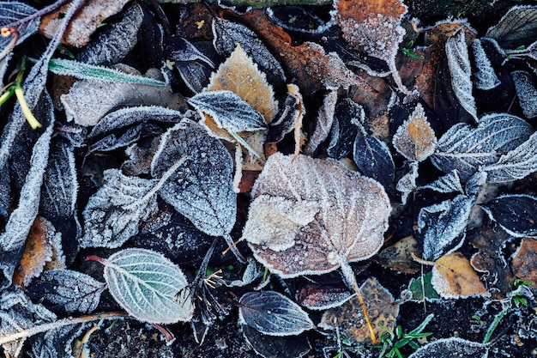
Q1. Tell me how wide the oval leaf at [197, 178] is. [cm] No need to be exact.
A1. Somewhere near 5 centimetres.

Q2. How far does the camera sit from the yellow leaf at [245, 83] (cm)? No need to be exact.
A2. 54 centimetres from the camera.

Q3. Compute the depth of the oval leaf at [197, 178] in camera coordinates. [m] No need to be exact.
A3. The oval leaf at [197, 178] sits about 0.54 metres away.

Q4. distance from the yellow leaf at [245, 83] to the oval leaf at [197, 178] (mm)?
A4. Somewhere around 72 millimetres.

